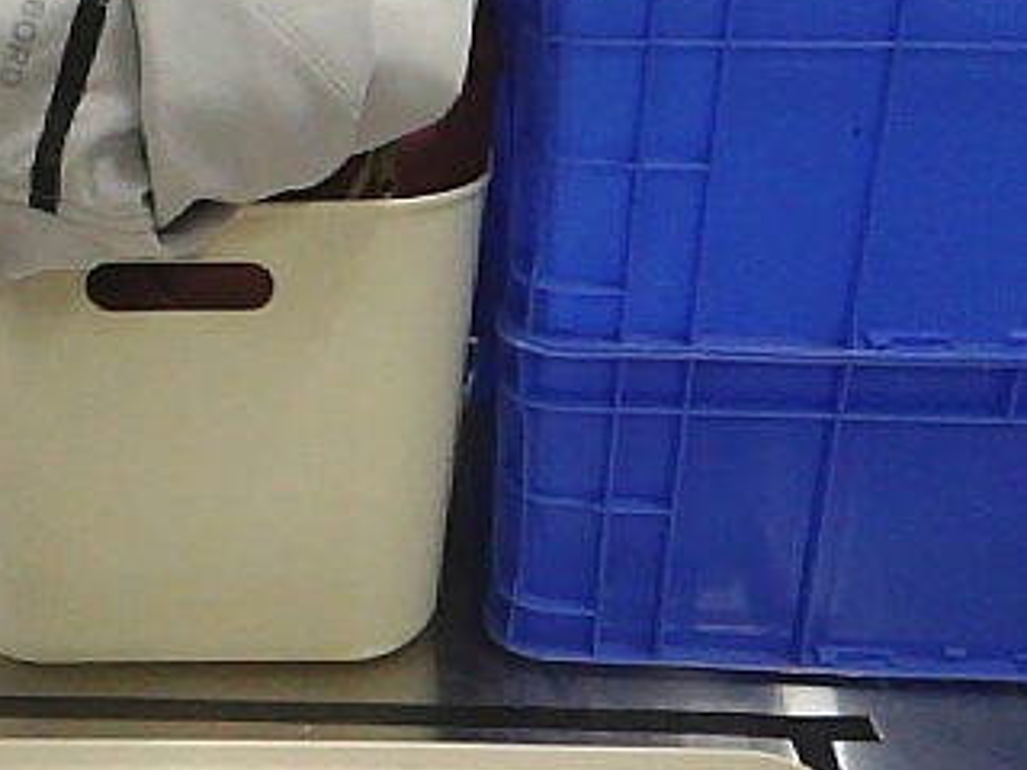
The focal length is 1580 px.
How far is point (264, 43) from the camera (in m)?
0.527
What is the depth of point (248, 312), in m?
0.652
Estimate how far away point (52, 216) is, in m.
0.535
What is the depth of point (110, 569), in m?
0.703
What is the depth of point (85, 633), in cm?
71.8
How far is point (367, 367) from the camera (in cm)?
66.1
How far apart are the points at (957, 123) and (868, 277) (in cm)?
6.9
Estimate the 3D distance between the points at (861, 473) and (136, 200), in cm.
35.1
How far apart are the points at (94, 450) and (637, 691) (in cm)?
27.0
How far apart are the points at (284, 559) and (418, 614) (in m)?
0.072
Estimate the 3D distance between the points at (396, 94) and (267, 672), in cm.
29.6
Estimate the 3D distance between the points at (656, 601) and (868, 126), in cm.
23.0
